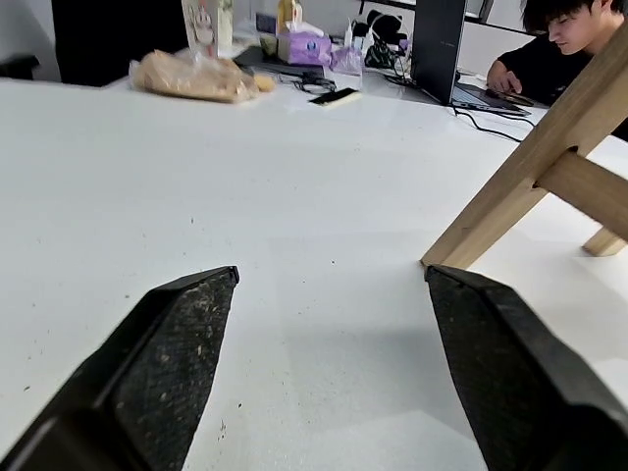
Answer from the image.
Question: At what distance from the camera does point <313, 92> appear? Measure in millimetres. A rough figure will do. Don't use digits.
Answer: Seven hundred twenty-two millimetres.

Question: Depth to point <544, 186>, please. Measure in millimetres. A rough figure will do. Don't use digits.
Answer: One hundred seventy-three millimetres.

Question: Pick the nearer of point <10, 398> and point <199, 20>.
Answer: Point <10, 398>.

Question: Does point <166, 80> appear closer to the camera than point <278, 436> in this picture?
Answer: No.

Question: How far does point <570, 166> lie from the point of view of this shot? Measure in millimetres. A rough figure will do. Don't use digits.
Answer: One hundred sixty millimetres.

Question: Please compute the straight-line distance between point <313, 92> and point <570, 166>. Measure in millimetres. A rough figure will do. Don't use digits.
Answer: Six hundred seventy-six millimetres.

